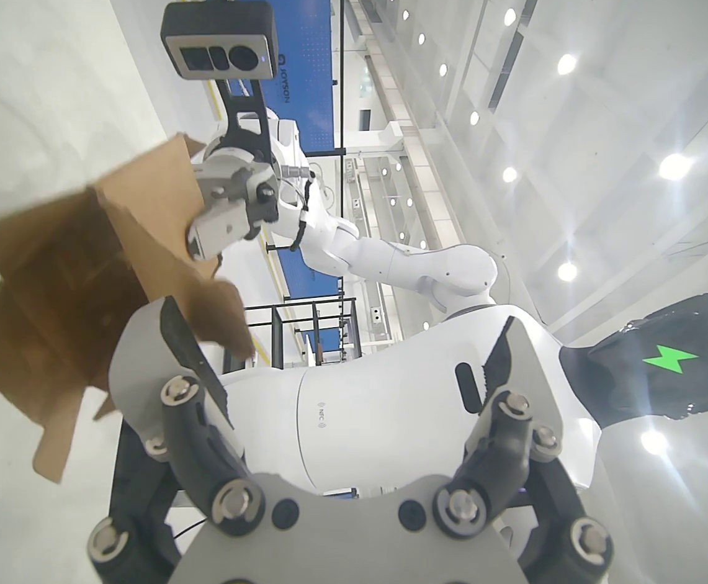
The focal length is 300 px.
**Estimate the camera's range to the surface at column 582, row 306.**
13.0 ft

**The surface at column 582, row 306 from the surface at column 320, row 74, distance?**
13.9 ft

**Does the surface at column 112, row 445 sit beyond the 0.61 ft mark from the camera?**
yep

